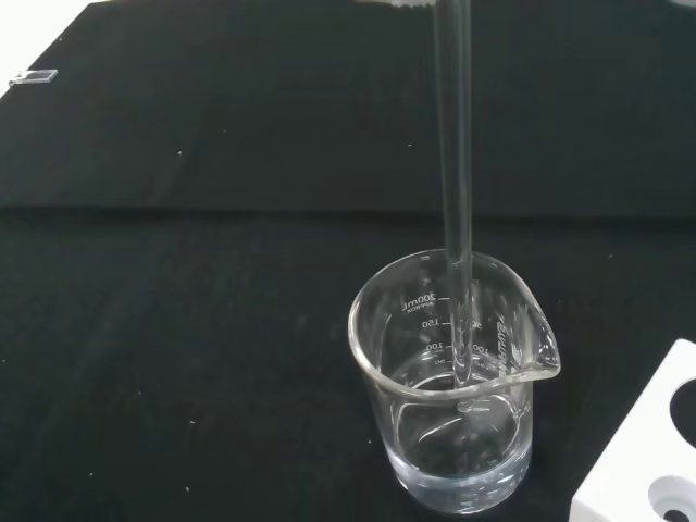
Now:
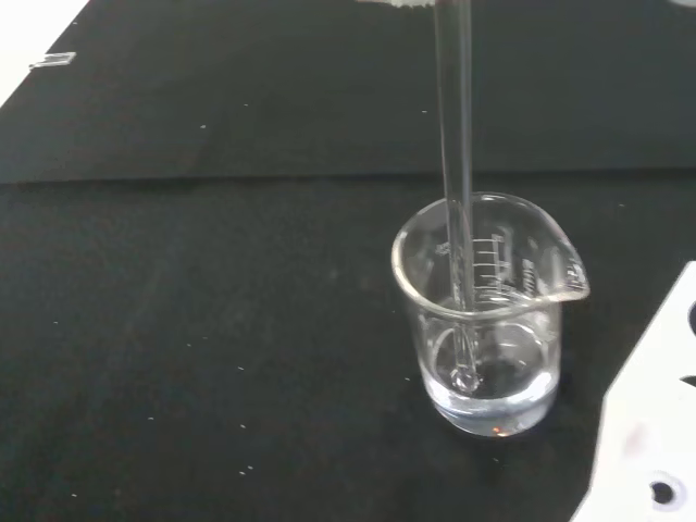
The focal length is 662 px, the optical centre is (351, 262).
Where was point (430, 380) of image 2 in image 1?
[389, 450]
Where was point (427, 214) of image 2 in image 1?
[391, 272]
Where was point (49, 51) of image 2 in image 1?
[31, 67]
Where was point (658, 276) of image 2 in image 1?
[644, 340]
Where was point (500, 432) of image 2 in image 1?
[464, 509]
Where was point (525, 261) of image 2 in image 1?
[498, 324]
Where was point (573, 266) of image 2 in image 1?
[546, 338]
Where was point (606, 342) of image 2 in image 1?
[585, 411]
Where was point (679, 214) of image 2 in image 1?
[668, 272]
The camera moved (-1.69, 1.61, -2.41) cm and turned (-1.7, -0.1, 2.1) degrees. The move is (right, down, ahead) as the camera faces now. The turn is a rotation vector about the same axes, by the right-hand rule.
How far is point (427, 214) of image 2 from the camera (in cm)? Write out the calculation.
In image 1: (391, 272)
Lens distortion: small
Corrected for the turn = (391, 272) rotated by (1.7, 0.1, -2.1) degrees = (392, 251)
Disparity in y = 251 - 214 = 37 px
Pixels from centre = 251 - 262 = -11 px
Depth = (focal length · move down - pixels from centre · move ahead) / disparity = (662 · 1.61 - (-11) · (-2.41)) / 37 = (1065.82 - 26.51) / 37 = 1039.31 / 37 = 28.1 cm
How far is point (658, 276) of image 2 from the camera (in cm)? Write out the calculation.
In image 1: (644, 340)
Lens distortion: small
Corrected for the turn = (644, 340) rotated by (1.7, 0.1, -2.1) degrees = (647, 309)
Disparity in y = 309 - 276 = 33 px
Pixels from centre = 309 - 262 = 47 px
Depth = (focal length · move down - pixels from centre · move ahead) / disparity = (662 · 1.61 - 47 · (-2.41)) / 33 = (1065.82 - (-113.27)) / 33 = 1179.09 / 33 = 35.7 cm
